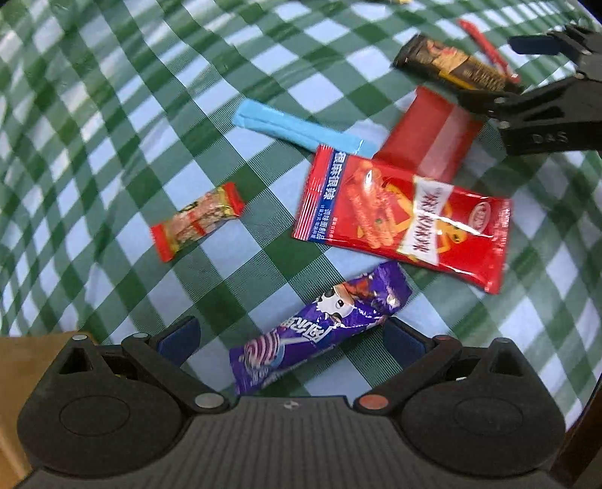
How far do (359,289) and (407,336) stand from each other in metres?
0.042

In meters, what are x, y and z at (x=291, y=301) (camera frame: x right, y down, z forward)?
(-0.001, 0.029, 0.159)

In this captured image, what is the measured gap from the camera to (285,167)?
17.4cm

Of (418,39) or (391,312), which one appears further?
(418,39)

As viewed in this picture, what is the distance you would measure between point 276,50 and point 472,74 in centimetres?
16.3

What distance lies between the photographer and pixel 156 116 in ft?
0.664

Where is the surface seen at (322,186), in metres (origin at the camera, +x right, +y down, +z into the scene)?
(0.018, -0.039, 0.163)

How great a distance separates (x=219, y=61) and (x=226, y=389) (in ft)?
0.859

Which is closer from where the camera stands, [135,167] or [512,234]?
[512,234]

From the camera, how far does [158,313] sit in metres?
0.173

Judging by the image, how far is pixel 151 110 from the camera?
8.10 inches

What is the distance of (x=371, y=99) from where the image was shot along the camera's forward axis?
17.4 centimetres

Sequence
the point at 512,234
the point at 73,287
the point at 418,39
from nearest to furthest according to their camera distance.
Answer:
the point at 512,234 → the point at 418,39 → the point at 73,287

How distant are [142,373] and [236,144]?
15.9 cm

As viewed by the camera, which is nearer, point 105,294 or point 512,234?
point 512,234

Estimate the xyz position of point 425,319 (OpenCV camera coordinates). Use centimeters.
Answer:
(7.5, 3.9, 14.3)

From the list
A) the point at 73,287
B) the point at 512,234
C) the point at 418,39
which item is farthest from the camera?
the point at 73,287

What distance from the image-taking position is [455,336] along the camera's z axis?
13.7 cm

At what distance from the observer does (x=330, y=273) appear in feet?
0.519

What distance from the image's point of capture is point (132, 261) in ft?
0.600

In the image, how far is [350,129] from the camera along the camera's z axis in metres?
0.172

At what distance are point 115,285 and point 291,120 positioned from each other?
0.179 metres

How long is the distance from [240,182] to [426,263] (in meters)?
0.125
